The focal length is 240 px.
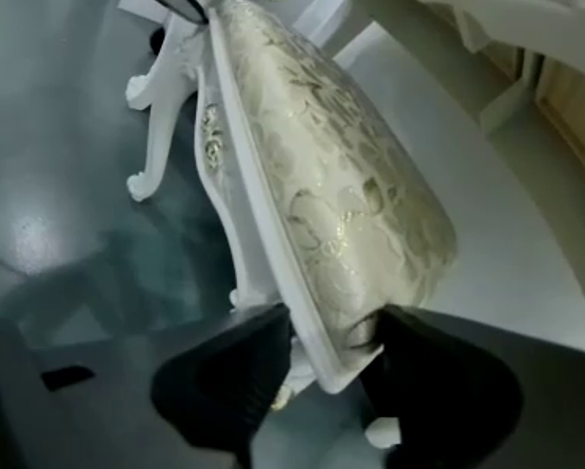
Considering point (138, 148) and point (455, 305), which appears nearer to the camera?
point (455, 305)

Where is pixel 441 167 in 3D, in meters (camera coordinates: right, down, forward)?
(0.294, -0.126, 0.396)

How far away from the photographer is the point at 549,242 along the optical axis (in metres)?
0.26

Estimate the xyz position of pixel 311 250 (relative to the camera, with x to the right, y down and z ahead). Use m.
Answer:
(0.008, 0.007, 0.100)

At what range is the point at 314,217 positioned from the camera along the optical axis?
0.10m

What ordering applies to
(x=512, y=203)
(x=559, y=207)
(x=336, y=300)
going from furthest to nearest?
(x=512, y=203), (x=559, y=207), (x=336, y=300)

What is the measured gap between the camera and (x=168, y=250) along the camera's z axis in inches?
18.39

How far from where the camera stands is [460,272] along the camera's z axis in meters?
0.40

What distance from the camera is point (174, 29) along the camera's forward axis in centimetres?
35.6

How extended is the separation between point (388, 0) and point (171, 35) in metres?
0.48

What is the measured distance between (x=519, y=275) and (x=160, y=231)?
2.251 ft

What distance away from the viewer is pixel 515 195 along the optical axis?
11.76 inches

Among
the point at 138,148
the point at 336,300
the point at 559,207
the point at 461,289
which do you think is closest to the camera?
the point at 336,300

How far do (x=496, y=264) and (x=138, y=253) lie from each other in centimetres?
66.0

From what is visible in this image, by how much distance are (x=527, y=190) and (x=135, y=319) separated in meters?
0.66

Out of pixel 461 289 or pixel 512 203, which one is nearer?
pixel 512 203

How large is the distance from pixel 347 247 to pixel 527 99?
0.36 meters

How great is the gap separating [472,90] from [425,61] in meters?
0.12

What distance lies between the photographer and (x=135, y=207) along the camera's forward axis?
462 mm

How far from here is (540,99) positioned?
17.0 centimetres

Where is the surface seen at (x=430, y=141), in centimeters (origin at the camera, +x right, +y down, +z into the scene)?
(28.0, -18.3, 40.4)

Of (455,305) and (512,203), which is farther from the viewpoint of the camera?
(455,305)

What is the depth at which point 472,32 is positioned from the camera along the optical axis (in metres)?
0.10
